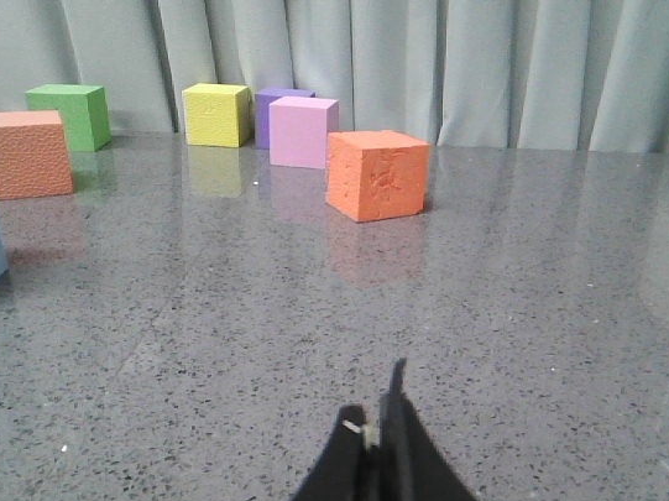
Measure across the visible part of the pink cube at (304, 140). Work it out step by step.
Real size: about 6.8 cm
Edges: (304, 98), (304, 166)
Apparent size = 166 - 98 = 68 px
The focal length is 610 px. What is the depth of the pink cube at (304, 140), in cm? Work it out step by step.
Distance = focal length * real size / apparent size = 610 * 6.8 / 68 = 61.0 cm
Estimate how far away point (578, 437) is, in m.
0.257
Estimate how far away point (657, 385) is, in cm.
29.4
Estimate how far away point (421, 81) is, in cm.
72.5
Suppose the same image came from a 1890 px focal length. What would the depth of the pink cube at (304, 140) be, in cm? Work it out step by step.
Distance = focal length * real size / apparent size = 1890 * 6.8 / 68 = 189.0 cm
